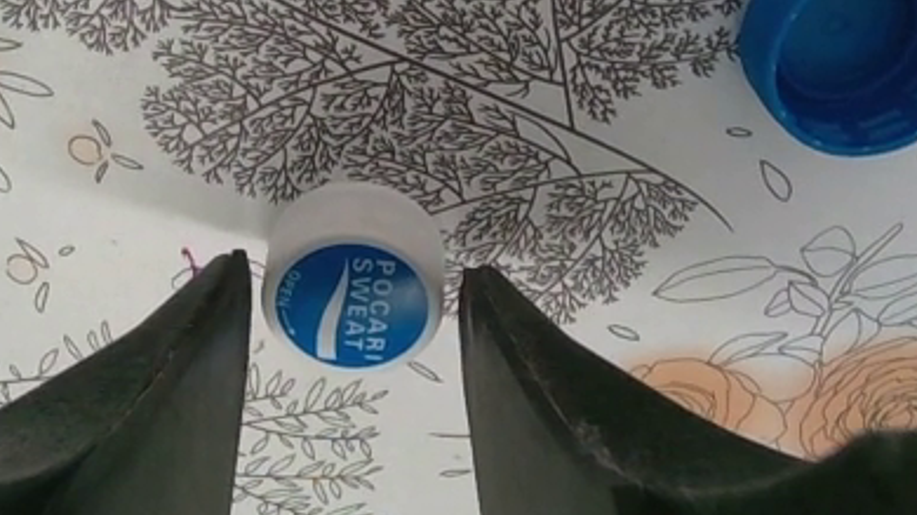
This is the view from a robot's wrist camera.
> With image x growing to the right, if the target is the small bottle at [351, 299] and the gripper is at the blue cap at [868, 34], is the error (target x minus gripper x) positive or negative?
Negative.
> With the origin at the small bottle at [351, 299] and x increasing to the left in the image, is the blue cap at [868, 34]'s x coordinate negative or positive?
Negative.
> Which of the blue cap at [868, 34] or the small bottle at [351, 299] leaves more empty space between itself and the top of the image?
The small bottle.
